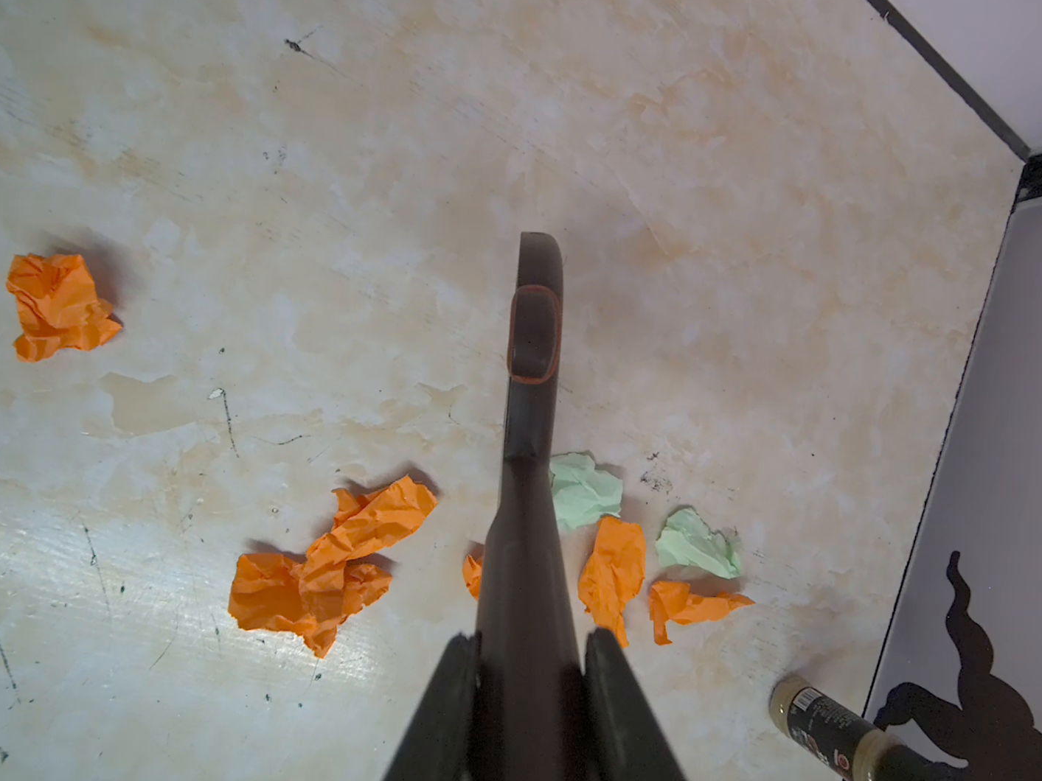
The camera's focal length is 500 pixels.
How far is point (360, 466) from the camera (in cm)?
28.1
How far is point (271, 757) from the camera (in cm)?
26.8
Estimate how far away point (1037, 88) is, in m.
0.461
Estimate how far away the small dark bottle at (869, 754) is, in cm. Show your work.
Physical span: about 3.6 cm
Edges: (849, 780), (887, 733)
Apparent span = sqrt((887 - 849)^2 + (780 - 733)^2) = 60 px
Distance from the camera = focal length * physical span / apparent span = 500 * 3.6 / 60 = 30.0 cm
